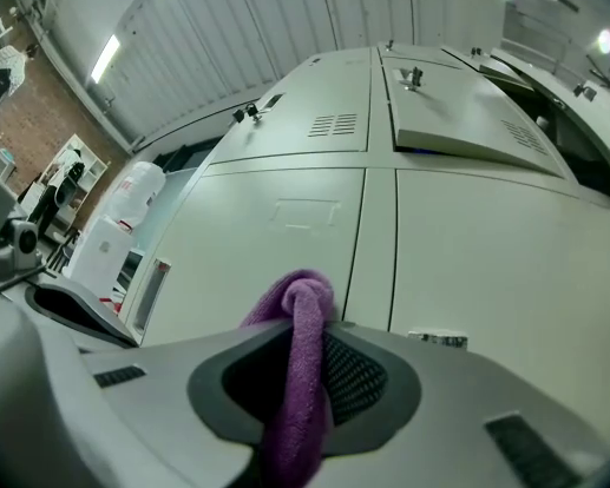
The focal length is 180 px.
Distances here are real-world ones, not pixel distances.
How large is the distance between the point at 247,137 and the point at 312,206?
0.737 feet

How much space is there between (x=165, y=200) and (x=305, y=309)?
2578 mm

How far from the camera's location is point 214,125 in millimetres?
1951

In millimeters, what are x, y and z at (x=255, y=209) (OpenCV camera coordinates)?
(-54, -38, 188)

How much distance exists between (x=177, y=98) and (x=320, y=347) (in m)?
3.380

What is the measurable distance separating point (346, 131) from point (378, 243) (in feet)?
0.557

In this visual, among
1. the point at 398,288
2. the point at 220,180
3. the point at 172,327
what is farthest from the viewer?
the point at 220,180

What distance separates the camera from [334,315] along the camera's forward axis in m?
0.120

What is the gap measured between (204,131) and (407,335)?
2.959 meters

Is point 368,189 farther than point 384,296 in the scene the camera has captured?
Yes

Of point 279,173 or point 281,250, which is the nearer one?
point 281,250

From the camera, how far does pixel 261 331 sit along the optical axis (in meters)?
0.087

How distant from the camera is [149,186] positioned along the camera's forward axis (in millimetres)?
934

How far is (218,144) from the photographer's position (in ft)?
1.013

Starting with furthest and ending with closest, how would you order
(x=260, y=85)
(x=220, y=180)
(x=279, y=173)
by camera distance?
(x=260, y=85), (x=220, y=180), (x=279, y=173)

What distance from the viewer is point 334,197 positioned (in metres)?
0.165

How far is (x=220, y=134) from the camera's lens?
6.813 feet

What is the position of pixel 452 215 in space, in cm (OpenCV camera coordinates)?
(12.5, -2.3, 12.3)

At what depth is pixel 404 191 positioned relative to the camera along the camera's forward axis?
0.146m

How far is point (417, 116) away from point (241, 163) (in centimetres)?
24.4

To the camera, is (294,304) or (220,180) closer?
(294,304)

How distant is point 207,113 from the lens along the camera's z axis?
1828mm

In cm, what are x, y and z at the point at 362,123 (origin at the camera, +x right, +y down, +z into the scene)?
(8.1, -16.8, 21.0)
